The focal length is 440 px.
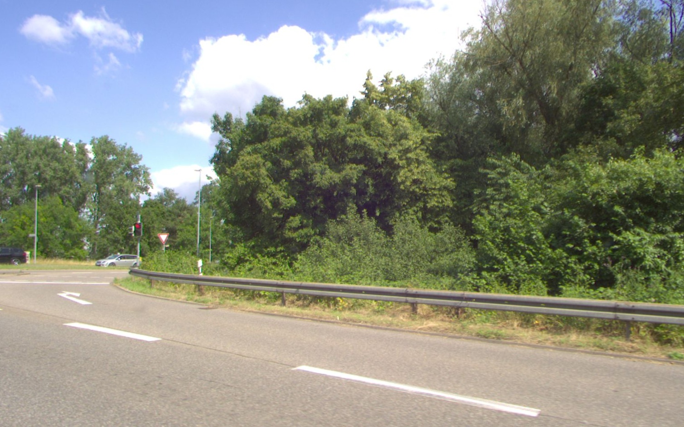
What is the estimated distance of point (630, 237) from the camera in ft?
33.0

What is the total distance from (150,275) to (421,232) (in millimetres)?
12035

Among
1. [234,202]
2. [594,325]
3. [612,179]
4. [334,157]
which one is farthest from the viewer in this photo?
[234,202]

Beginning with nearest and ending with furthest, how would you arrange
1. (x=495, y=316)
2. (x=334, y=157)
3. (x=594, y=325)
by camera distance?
(x=594, y=325)
(x=495, y=316)
(x=334, y=157)

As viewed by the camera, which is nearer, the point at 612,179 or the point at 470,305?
the point at 470,305

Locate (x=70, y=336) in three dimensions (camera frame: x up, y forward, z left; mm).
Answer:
(-2029, 7717, 4633)

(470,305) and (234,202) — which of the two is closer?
(470,305)

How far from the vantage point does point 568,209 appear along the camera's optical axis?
12.4 meters

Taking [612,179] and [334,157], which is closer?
[612,179]

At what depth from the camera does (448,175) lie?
25.3 meters

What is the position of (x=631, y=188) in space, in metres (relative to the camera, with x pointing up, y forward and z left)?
(0.60, 10.64, -7.10)

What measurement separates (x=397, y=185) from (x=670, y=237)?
50.5 feet

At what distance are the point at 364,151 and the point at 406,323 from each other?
51.2 feet

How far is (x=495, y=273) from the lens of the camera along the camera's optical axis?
1292cm

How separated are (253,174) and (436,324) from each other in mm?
15739

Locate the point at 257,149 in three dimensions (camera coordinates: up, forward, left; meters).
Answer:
(3.65, 27.17, 5.04)

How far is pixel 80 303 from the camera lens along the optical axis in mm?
12395

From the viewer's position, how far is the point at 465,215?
82.6 ft

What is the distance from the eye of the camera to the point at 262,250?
24511mm

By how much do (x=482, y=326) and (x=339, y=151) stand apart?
54.3 feet

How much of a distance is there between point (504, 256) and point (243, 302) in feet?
24.2

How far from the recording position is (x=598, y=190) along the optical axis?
10866 mm

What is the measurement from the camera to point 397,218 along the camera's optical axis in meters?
25.3
